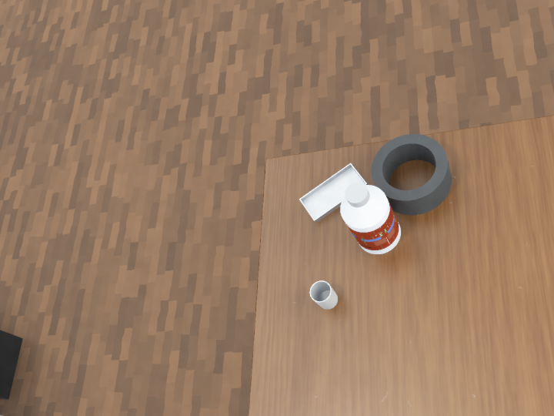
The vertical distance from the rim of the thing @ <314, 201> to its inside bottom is 0.8 cm.
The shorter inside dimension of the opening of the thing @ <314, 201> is 4.5 cm.
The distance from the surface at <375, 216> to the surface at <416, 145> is 15.5 cm.
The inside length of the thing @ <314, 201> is 9.4 cm.
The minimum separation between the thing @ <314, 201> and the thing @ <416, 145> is 1.5 cm.
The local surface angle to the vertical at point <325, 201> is 90 deg.
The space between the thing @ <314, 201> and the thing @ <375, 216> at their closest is 4.3 cm.
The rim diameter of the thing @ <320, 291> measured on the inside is 2.9 cm.
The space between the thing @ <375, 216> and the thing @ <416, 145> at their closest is 0.9 cm.
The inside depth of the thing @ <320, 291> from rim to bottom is 3.5 cm.
